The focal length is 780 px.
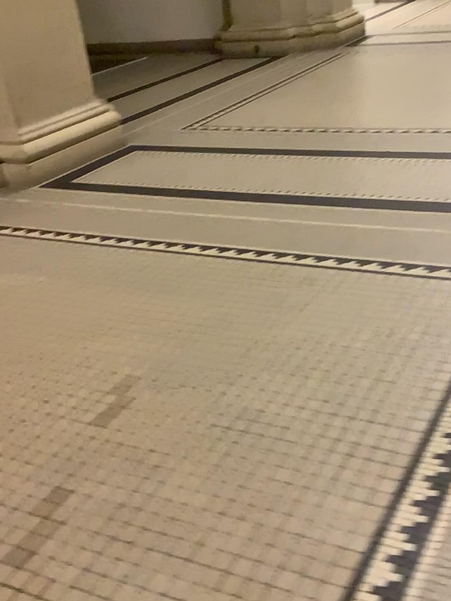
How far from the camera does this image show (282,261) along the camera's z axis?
276 centimetres

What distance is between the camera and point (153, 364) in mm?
2212

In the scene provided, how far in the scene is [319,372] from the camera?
2.05 meters

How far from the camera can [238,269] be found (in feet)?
9.05

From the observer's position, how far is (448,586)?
4.46ft

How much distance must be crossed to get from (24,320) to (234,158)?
1.85 metres

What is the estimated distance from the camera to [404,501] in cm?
157

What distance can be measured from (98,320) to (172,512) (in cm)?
100

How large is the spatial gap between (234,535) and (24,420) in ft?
2.42

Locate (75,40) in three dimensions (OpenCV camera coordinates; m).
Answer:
(-0.83, -1.45, 4.36)

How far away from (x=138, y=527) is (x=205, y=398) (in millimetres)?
470

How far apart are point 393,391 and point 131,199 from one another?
2046 millimetres

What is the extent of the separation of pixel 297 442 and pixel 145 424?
392mm

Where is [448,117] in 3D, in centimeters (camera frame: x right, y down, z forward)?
(123, -101, 423)

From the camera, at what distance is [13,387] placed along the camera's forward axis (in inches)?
86.8

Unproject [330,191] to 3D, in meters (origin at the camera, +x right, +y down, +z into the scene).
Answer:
(0.46, -0.48, 3.41)

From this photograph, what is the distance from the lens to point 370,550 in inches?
57.6

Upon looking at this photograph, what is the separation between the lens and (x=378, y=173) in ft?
11.7
